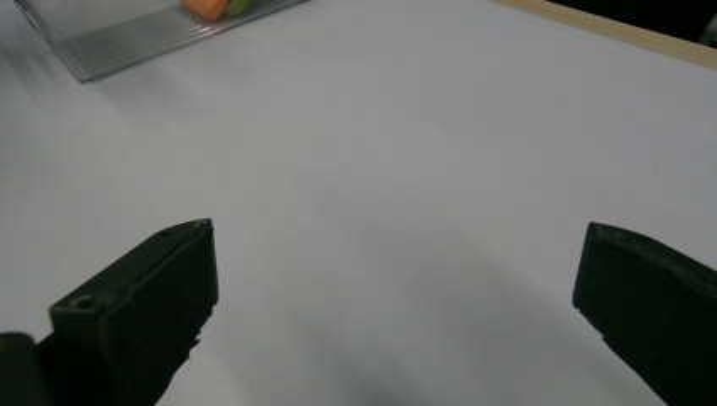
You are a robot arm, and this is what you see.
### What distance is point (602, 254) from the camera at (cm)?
7.8

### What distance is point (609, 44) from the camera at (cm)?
32.0

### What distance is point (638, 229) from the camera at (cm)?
19.2

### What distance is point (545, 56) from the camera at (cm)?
31.0

